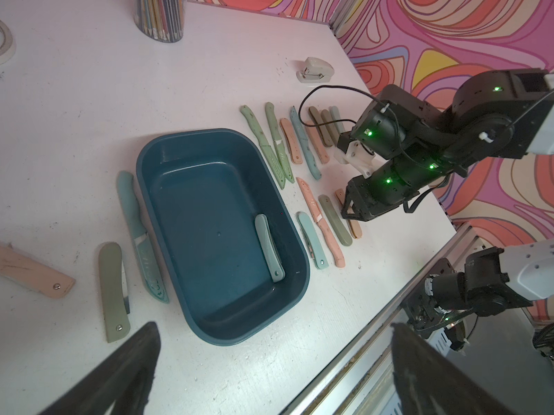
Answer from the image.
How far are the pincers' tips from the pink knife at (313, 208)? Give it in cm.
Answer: 33.6 centimeters
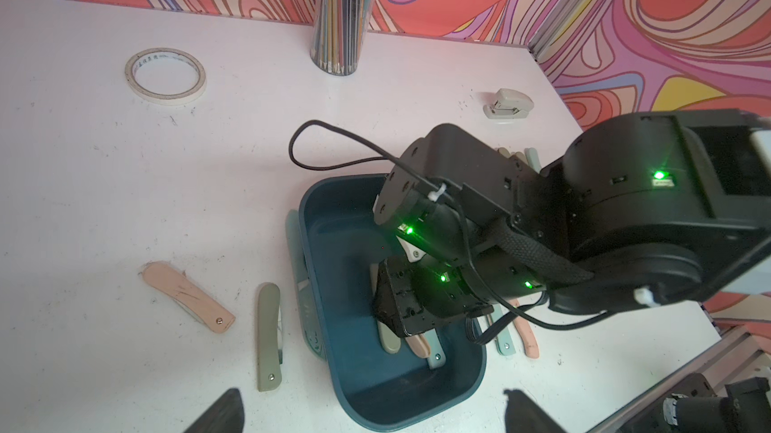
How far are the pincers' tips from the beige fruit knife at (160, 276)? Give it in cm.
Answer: 29.6 centimeters
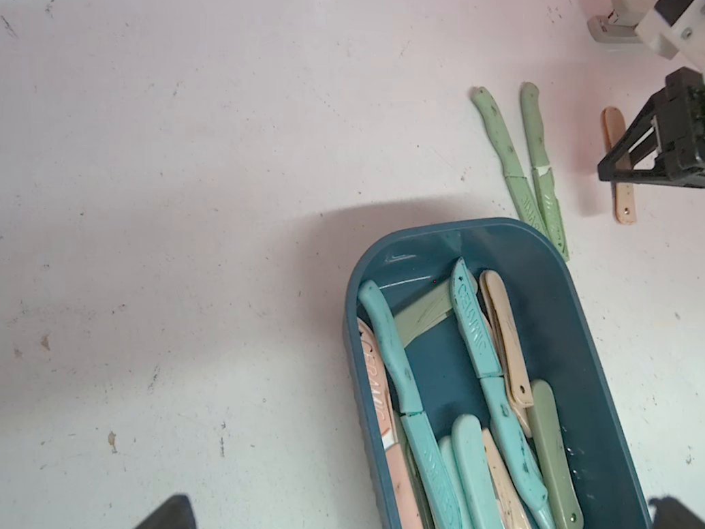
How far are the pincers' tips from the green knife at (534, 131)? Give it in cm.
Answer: 39.0 centimeters
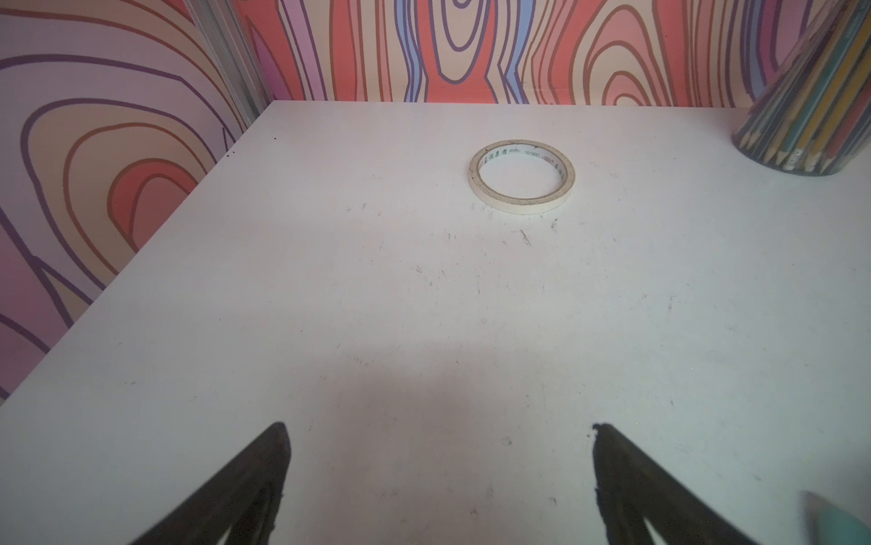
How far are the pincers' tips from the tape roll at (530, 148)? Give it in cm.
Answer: 27.0 centimeters
